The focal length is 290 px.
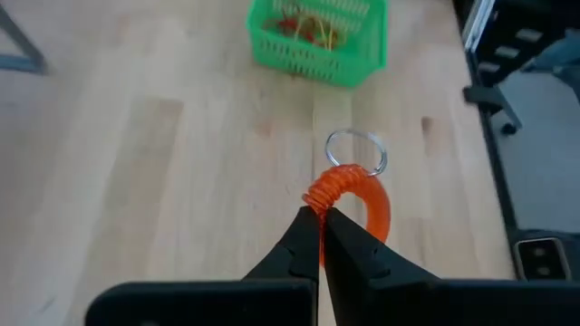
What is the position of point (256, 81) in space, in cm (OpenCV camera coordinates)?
(-4.1, -9.7, 33.6)

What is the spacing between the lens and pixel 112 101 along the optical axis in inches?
11.39

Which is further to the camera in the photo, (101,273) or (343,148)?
(343,148)

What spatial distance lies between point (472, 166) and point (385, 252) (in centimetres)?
35.1

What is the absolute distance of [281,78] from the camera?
0.34m

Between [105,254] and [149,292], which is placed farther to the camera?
[105,254]

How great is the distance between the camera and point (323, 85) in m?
0.35

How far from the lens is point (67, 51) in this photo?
0.30 meters

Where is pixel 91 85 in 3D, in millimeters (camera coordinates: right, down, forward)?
(-200, -81, 291)

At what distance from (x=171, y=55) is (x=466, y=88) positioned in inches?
15.13

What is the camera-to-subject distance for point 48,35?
30.0 cm

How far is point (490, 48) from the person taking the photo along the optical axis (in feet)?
1.84

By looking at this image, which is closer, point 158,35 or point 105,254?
point 105,254

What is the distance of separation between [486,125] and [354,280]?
415 millimetres

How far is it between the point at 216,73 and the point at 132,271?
0.704 ft

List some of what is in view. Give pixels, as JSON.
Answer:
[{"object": "small metal ring", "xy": [356, 150]}]

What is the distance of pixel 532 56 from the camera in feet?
1.88

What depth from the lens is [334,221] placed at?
0.298 ft
